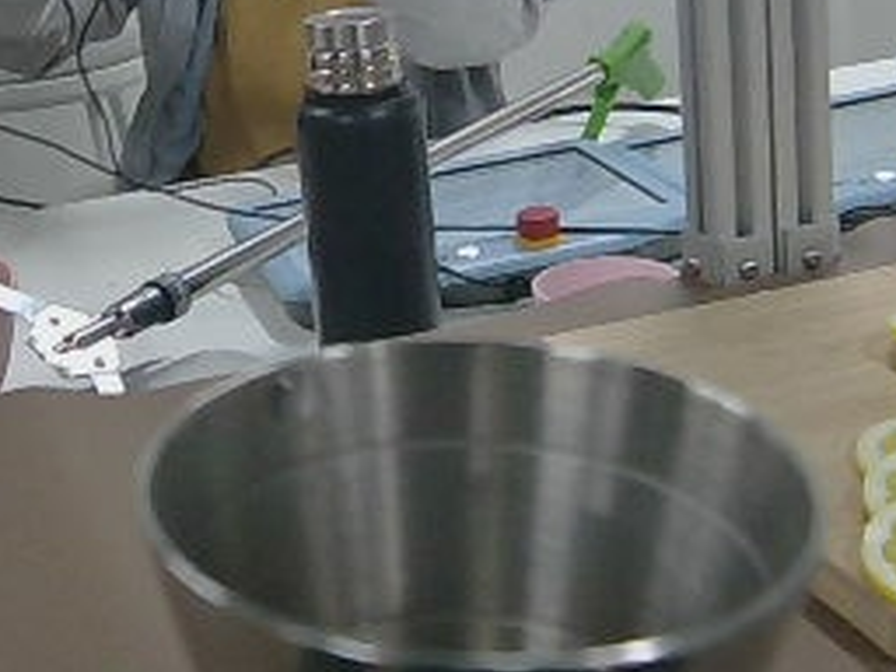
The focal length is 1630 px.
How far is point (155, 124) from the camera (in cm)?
171.5
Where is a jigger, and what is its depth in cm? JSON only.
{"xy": [460, 663], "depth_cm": 14.4}
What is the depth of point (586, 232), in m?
1.077
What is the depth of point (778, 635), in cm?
17.8
